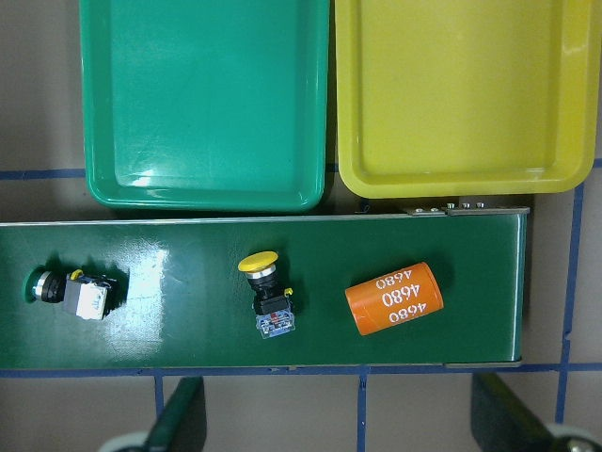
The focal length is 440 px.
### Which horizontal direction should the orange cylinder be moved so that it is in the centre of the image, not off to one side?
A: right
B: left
B

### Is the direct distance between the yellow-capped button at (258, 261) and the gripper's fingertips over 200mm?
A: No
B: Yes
B

